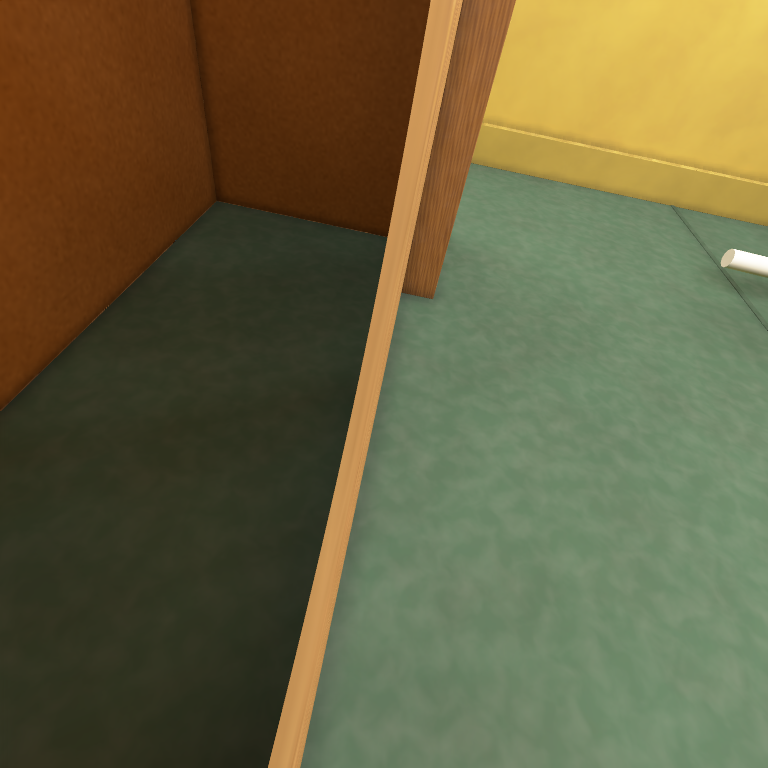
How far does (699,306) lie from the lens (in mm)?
1542

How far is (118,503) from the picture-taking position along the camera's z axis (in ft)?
2.467

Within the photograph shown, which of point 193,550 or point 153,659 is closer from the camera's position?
point 153,659

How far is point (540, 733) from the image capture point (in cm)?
61.6

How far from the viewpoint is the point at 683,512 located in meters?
0.916

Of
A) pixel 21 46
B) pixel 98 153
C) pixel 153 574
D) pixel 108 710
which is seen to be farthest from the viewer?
pixel 98 153

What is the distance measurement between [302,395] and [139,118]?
0.802m

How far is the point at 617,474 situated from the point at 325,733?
760 mm

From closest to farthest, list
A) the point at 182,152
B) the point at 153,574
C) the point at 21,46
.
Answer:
the point at 153,574 < the point at 21,46 < the point at 182,152

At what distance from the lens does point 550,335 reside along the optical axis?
4.219ft

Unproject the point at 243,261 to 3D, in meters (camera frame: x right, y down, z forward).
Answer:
(-0.429, -0.374, 1.314)

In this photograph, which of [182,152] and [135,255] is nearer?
[135,255]

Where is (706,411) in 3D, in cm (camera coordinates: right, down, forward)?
(86.5, 7.4, 115.3)

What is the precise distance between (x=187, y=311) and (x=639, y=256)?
5.611 feet

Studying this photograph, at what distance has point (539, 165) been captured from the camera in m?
2.185

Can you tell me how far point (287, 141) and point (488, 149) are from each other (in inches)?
48.07

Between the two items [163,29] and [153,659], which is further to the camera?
[163,29]

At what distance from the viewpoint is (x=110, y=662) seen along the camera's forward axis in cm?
59.9

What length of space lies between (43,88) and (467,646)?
1.225 meters

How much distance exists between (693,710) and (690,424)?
674 mm

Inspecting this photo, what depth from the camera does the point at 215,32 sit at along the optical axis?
120.1cm

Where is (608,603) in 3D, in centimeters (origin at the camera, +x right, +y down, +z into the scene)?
(39.6, 38.7, 75.9)

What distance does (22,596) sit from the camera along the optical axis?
0.637 meters
